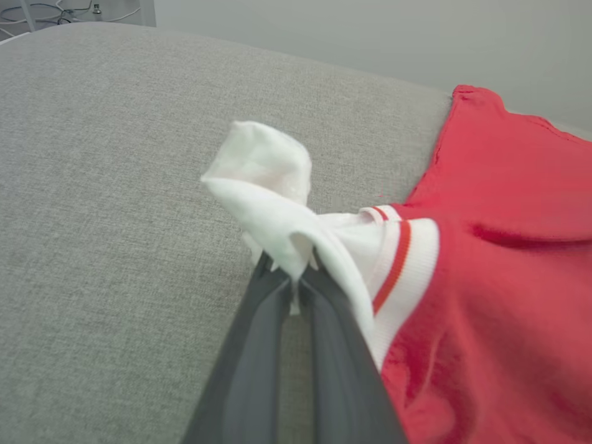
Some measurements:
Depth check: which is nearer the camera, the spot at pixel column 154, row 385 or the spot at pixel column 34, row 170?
The spot at pixel column 154, row 385
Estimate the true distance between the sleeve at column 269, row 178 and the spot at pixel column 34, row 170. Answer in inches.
6.5 inches
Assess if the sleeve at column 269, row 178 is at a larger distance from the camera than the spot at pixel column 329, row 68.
No
